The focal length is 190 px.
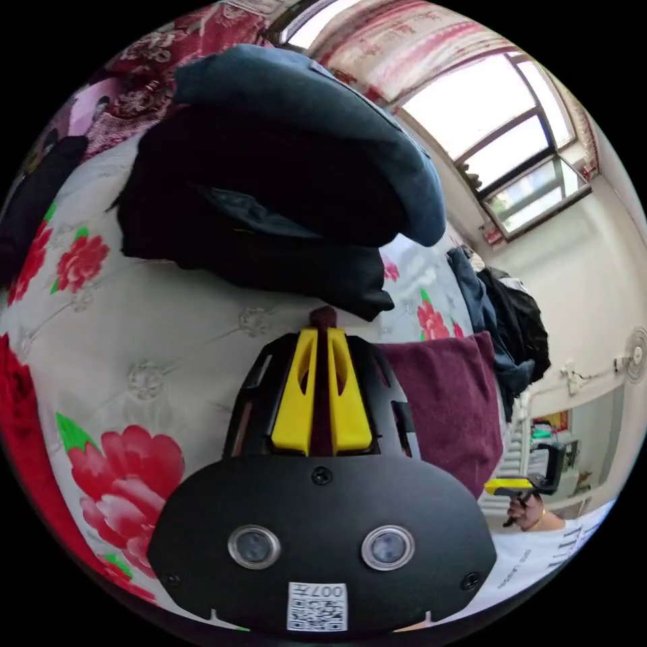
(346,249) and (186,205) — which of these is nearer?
(186,205)

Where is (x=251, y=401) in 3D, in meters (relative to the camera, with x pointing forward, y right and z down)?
(0.073, -0.032, 0.031)

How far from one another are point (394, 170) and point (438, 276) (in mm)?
494

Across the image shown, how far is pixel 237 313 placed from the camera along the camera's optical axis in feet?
0.557

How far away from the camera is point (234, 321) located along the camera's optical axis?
165 mm

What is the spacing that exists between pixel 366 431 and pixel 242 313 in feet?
0.505

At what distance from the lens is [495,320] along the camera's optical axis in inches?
22.27

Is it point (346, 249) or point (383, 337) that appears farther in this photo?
point (383, 337)

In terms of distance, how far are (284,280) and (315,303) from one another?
0.049 m

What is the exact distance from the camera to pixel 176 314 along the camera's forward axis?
5.39 inches

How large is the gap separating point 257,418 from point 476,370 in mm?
539

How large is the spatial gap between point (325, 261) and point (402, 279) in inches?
8.88

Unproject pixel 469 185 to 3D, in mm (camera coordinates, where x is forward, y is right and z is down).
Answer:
(1140, 1339, -1332)

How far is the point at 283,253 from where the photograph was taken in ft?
0.597

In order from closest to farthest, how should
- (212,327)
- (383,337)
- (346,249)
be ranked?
(212,327) → (346,249) → (383,337)

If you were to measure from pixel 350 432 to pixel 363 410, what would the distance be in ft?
0.038

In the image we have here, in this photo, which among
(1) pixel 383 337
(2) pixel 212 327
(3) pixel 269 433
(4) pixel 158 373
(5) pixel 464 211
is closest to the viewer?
(3) pixel 269 433

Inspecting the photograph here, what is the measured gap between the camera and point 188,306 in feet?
0.476

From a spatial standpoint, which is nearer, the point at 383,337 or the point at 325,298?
the point at 325,298

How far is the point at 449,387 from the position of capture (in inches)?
12.12

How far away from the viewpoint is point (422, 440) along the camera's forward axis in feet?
0.753

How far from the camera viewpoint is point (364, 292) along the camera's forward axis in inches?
9.16

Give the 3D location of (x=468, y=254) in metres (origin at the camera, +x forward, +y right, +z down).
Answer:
(0.871, 0.838, -0.437)
